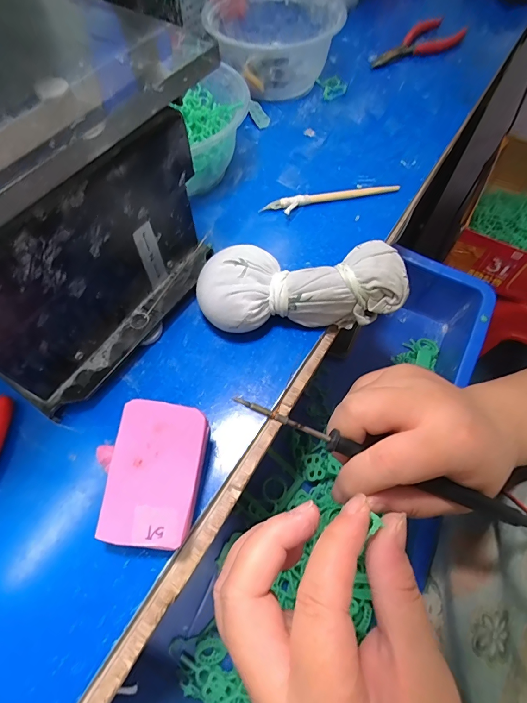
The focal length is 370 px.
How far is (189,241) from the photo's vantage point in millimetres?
267

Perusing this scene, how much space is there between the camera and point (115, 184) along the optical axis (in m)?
0.180

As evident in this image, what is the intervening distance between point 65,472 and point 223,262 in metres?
0.159

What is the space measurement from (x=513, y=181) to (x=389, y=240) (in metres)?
0.554

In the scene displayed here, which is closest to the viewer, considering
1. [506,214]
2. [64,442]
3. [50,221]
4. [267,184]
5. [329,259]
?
[50,221]

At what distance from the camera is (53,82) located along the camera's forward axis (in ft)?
0.418

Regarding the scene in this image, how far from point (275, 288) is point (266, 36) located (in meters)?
0.353

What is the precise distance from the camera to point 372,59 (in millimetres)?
418

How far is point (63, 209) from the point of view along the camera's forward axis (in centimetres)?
16.3

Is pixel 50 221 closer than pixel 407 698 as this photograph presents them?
No

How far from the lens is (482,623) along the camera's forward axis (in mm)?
217

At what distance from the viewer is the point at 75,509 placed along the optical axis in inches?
8.22

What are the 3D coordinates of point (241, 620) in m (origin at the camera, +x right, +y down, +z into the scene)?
(-0.008, 0.097, 0.133)

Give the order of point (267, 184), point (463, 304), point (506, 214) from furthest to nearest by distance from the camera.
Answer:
1. point (506, 214)
2. point (463, 304)
3. point (267, 184)

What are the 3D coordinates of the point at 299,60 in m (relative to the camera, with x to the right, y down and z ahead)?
(0.037, -0.303, 0.386)

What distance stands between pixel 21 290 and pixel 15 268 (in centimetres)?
1.1

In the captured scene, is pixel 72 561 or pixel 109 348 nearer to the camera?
pixel 72 561

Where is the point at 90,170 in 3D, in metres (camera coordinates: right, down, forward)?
(-0.077, -0.081, 0.166)

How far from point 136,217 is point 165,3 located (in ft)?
0.298

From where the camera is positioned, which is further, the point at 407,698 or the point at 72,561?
the point at 72,561

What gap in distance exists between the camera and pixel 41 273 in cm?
16.9

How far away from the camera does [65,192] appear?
0.161m
